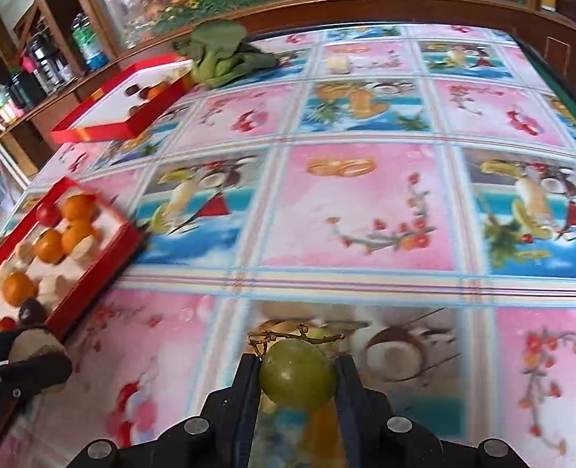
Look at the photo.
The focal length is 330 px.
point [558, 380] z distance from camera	5 in
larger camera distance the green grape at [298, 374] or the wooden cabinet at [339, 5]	the wooden cabinet
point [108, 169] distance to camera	14 in
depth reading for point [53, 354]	5 in
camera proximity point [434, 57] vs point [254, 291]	point [254, 291]
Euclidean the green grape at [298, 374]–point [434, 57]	18 in
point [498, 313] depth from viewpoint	6 in
